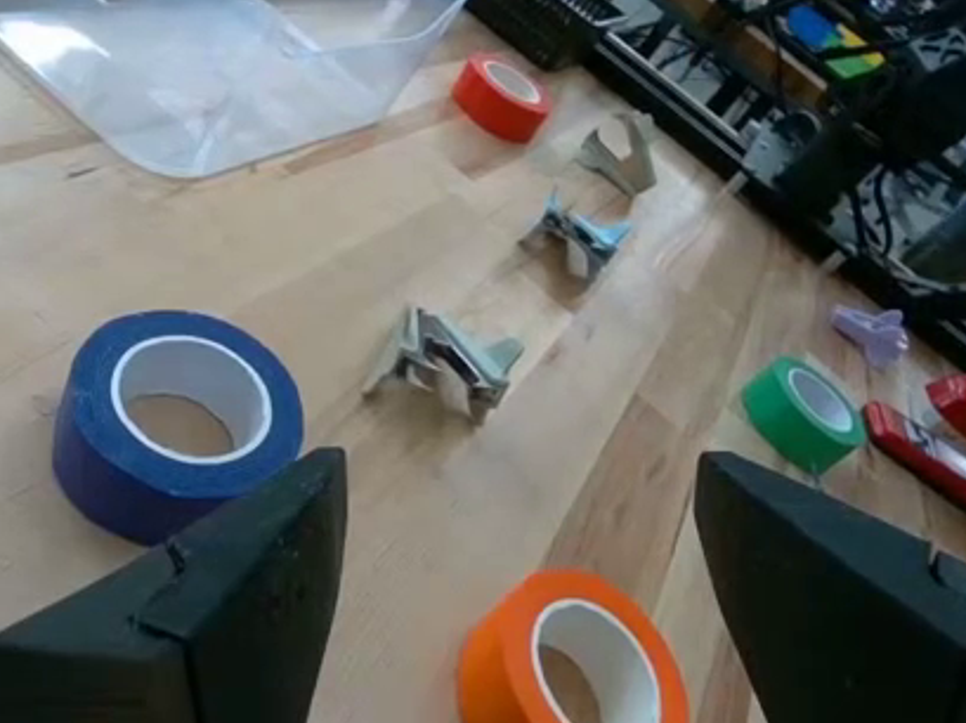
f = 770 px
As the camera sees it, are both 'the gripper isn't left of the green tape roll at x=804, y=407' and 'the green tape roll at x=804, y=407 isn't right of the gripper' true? no
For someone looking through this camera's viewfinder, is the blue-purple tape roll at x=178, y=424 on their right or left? left
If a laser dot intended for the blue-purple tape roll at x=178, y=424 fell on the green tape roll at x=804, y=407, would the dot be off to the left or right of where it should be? right
